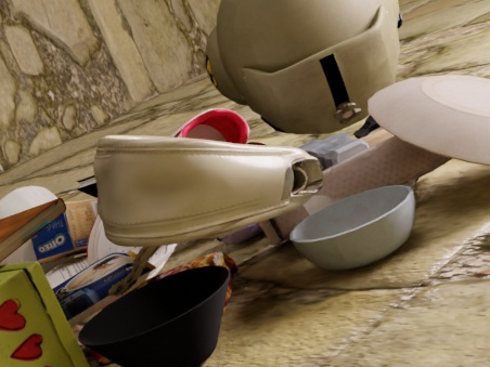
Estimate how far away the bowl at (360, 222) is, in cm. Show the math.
Opposite edges: (290, 241), (415, 199)
Physical size ≈ 10.8 cm
Size in the image = √((415 - 290)² + (241 - 199)²) = 132 px
Focal length ≈ 990 px
Distance from the camera = focal length · physical size / size in the image = 990 · 10.8 / 132 = 81.0 cm
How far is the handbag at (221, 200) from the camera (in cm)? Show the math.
Opposite edges: (92, 176), (322, 176)
Physical size ≈ 19.9 cm
Size in the image = 322 - 92 = 230 px
Distance from the camera = focal length · physical size / size in the image = 990 · 19.9 / 230 = 85.7 cm
